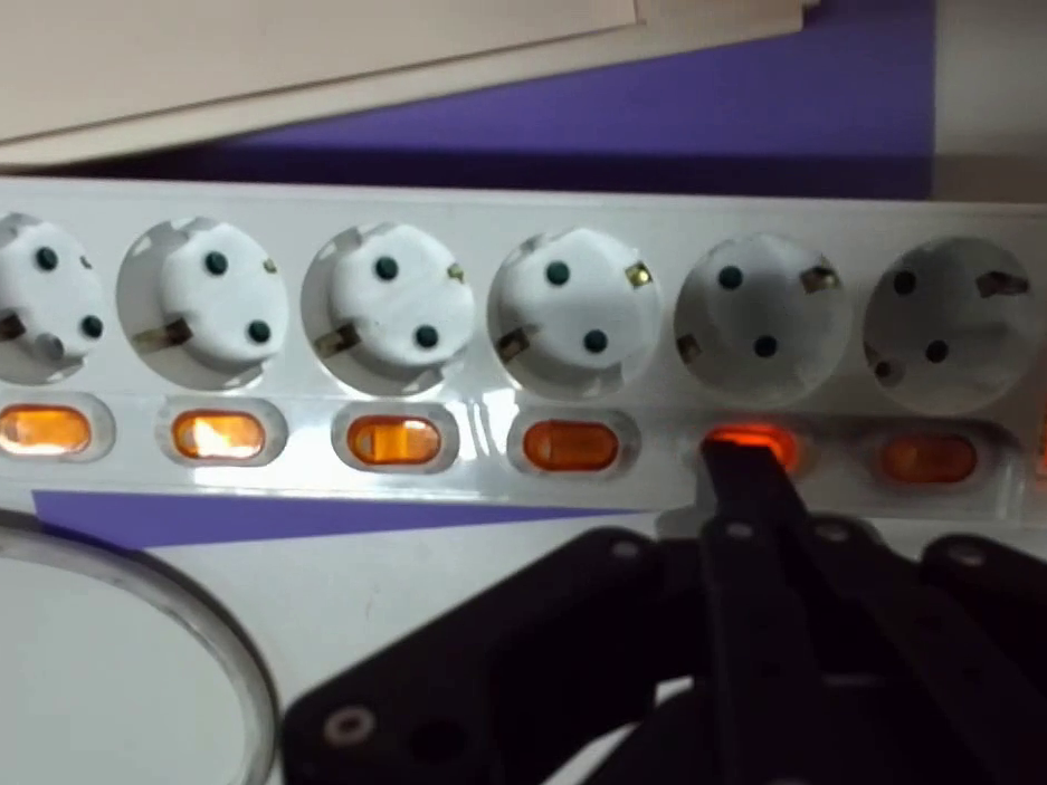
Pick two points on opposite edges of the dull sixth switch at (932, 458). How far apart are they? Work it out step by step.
Actual size ≈ 2.3 cm
Edges: (878, 458), (977, 458)
Apparent size = 977 - 878 = 99 px
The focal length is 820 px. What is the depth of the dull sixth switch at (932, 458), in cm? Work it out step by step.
Distance = focal length · actual size / apparent size = 820 · 2.3 / 99 = 19.1 cm
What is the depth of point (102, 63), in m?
0.209
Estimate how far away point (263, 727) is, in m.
0.252
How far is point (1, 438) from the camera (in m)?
0.194
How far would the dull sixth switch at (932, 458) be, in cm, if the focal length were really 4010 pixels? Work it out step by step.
Distance = focal length · actual size / apparent size = 4010 · 2.3 / 99 = 93.2 cm
